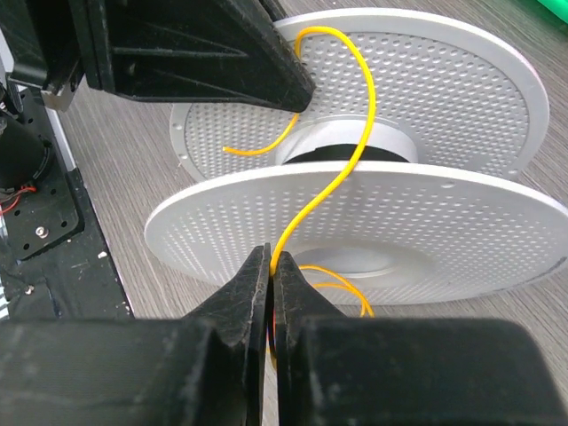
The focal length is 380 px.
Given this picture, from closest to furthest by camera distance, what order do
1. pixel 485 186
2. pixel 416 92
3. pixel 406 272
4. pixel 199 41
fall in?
1. pixel 485 186
2. pixel 199 41
3. pixel 416 92
4. pixel 406 272

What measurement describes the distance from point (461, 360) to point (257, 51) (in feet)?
0.44

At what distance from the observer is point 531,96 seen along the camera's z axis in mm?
160

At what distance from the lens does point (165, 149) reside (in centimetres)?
37.3

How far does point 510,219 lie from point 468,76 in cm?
6.4

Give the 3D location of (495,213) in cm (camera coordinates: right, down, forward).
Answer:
(7.0, 0.0, 12.8)

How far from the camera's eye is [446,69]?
0.15 m

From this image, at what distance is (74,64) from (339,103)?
0.349 ft

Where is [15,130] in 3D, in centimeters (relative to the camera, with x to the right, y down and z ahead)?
(-24.2, -7.4, 33.9)

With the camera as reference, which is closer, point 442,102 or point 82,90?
point 442,102

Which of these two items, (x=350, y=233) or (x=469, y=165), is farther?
(x=469, y=165)

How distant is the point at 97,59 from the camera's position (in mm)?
133

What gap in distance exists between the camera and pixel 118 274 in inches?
13.14

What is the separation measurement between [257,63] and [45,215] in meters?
0.31

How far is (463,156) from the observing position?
19.3 centimetres

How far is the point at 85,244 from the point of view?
34.8 cm

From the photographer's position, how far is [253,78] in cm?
15.4
